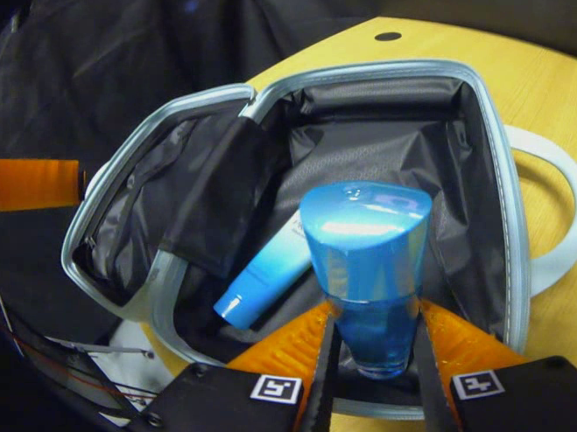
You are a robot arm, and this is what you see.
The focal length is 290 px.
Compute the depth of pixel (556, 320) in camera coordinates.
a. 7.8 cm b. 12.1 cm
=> b
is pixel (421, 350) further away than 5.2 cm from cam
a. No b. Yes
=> b
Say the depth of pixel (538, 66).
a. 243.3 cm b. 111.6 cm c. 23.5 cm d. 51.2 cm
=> c
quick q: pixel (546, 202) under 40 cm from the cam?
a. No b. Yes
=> b
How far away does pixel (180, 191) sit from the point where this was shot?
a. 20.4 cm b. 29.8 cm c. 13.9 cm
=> b
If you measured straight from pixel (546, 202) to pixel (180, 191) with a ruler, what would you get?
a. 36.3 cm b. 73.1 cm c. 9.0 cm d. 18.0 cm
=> a
